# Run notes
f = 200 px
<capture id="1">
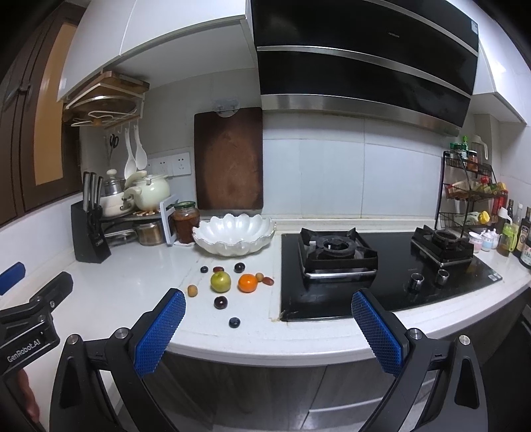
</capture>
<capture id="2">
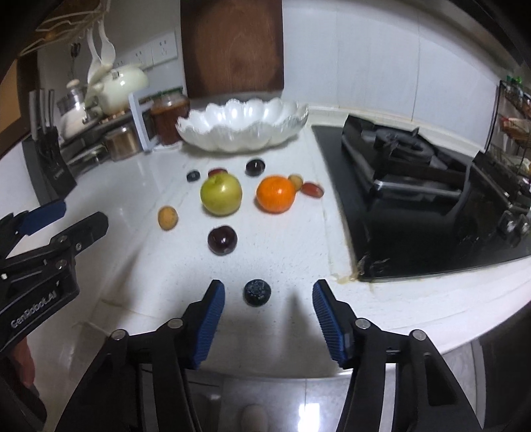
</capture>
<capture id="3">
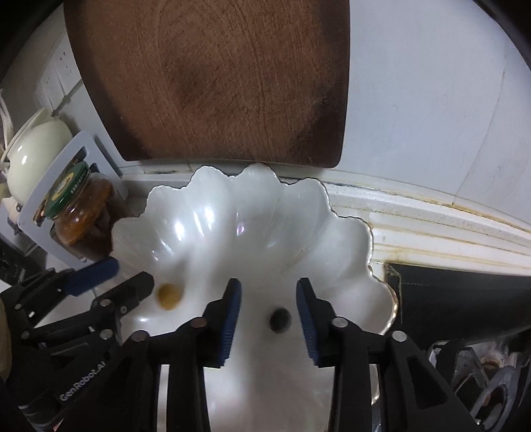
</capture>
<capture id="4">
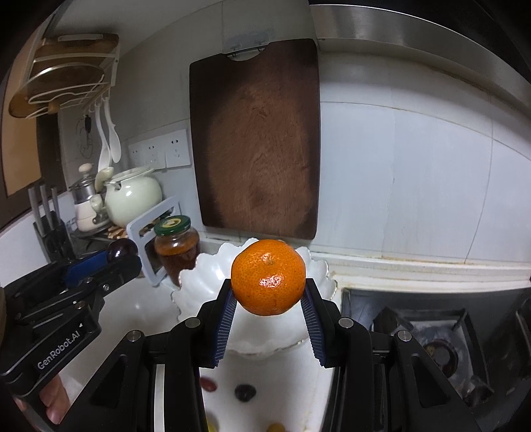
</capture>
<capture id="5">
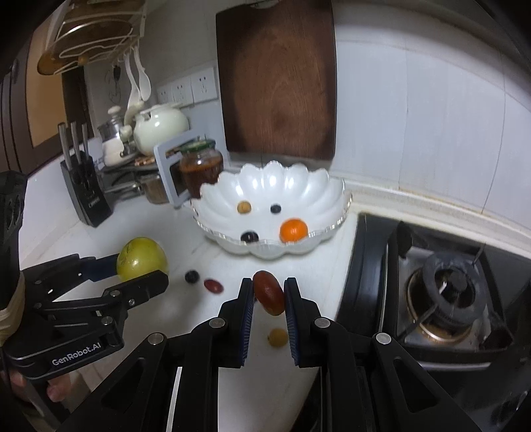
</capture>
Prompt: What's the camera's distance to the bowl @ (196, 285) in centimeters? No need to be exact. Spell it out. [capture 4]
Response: Thirty-eight centimetres

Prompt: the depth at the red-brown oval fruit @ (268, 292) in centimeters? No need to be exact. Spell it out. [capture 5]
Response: Twelve centimetres

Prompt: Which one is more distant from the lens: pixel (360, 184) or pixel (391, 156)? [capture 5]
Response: Pixel (360, 184)

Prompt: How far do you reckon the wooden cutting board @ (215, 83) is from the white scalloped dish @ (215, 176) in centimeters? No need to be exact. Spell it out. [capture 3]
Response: Eleven centimetres

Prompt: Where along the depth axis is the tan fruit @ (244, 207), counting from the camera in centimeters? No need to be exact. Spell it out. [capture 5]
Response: Forty centimetres

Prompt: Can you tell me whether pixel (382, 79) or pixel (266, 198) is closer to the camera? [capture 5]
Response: Pixel (382, 79)

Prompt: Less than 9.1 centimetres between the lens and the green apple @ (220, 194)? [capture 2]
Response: No

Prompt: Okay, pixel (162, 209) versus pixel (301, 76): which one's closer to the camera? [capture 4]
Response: Pixel (301, 76)

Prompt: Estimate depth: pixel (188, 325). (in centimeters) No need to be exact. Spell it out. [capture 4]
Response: Seven centimetres

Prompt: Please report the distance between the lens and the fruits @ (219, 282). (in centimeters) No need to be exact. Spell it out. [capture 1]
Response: Forty-four centimetres

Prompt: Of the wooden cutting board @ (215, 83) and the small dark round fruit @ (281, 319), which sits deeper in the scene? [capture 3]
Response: The small dark round fruit

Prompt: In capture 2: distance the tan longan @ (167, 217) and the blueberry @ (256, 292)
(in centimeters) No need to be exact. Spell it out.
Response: Fourteen centimetres

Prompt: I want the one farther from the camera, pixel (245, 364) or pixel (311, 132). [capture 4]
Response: Pixel (311, 132)

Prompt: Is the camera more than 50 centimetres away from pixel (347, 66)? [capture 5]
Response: No

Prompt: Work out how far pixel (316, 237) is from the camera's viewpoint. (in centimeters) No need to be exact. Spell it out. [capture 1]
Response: Sixty-four centimetres

